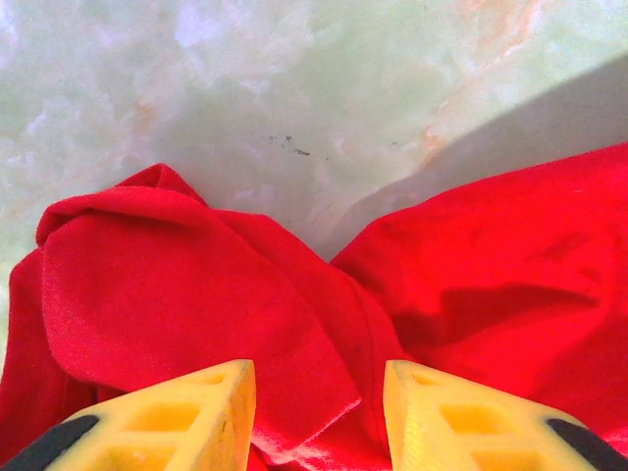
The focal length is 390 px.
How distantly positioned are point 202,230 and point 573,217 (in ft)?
0.40

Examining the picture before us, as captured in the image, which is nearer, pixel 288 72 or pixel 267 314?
pixel 267 314

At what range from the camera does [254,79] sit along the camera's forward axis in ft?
0.50

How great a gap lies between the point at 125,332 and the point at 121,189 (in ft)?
0.15

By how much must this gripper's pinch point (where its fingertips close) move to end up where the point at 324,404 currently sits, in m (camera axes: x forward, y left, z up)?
(0.002, -0.002, -0.013)

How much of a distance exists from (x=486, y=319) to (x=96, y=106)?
0.18 m

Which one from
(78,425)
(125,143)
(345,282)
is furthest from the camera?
(125,143)

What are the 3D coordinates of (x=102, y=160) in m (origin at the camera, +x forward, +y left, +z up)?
(0.176, 0.097, 0.034)

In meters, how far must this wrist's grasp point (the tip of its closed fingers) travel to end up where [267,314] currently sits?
0.02

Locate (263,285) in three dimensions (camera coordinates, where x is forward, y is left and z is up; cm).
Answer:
(11.4, 1.5, -1.5)

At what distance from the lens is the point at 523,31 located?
12.9 cm

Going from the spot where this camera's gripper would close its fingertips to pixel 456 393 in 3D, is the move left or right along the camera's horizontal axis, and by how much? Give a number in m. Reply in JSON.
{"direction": "right", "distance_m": 0.026}

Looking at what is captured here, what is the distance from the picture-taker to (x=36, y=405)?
14.8cm

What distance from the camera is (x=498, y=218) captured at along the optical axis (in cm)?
13.4

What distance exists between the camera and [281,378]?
0.10 m

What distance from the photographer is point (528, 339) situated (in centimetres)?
12.9

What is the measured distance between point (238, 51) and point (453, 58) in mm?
82

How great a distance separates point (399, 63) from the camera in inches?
5.51

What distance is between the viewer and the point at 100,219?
126 mm

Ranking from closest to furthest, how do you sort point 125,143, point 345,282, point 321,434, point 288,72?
point 321,434 < point 345,282 < point 288,72 < point 125,143

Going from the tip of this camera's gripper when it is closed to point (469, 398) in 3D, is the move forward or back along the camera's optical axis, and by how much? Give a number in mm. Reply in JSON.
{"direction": "back", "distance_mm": 24}

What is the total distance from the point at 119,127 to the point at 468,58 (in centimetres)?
14.7

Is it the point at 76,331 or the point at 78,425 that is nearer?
the point at 78,425

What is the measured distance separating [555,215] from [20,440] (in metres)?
0.21

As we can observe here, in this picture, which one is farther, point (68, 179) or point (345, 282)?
point (68, 179)

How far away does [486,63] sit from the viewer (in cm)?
13.3

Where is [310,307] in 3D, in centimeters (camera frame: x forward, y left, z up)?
(11.1, 0.1, -2.1)
